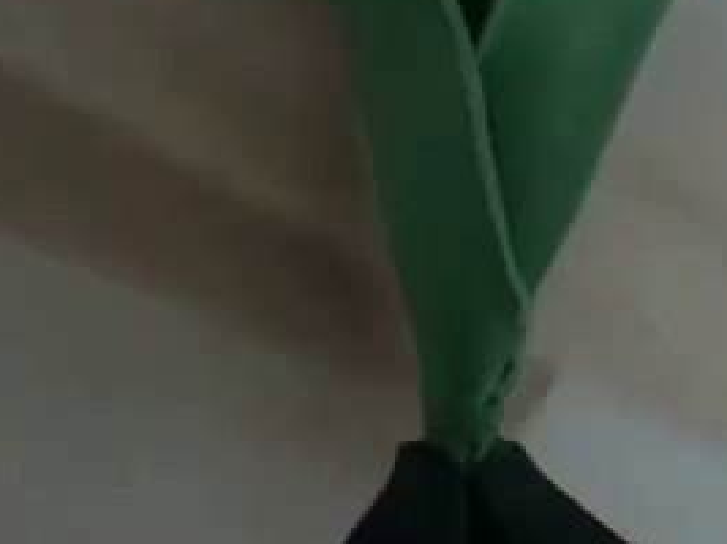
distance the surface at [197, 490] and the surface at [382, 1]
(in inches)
2.6 inches
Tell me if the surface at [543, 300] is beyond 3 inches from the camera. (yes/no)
yes
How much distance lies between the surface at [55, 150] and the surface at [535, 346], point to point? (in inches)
2.6 inches
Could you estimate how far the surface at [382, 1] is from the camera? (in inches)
3.7 inches
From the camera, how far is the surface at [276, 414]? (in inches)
4.5 inches
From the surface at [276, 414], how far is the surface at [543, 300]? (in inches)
1.5 inches
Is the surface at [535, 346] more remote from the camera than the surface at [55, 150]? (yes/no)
yes
